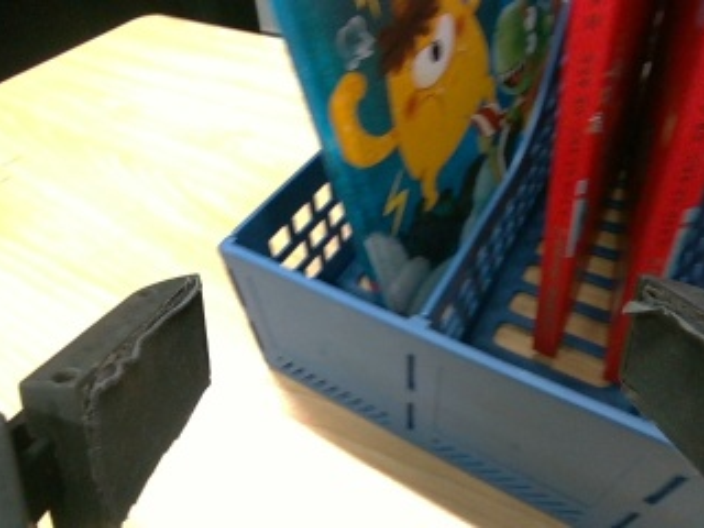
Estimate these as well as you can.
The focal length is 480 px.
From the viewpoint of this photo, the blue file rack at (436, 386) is 165 millimetres away.
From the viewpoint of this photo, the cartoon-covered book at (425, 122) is 203 millimetres away.
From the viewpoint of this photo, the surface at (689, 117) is 125 millimetres away.
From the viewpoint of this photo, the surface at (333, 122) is 163 millimetres away.
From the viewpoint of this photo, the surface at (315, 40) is 149 millimetres away.
